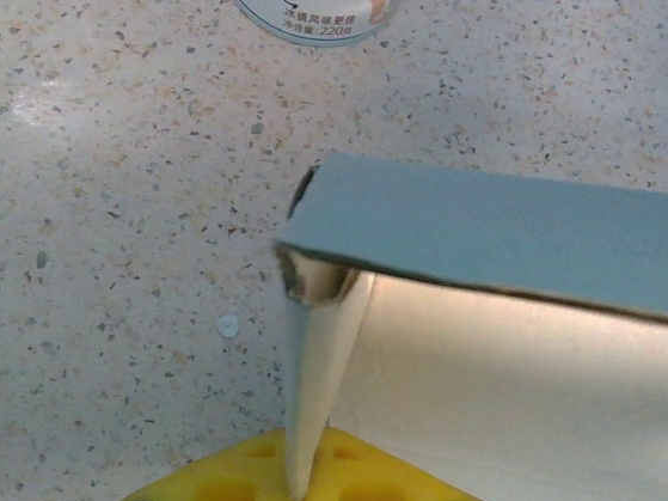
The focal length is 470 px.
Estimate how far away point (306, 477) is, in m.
0.07
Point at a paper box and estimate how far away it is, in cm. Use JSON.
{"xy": [540, 391], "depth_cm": 12.8}
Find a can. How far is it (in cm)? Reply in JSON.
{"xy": [310, 23], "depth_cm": 16.6}
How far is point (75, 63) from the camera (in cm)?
16.3
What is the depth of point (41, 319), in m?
0.15
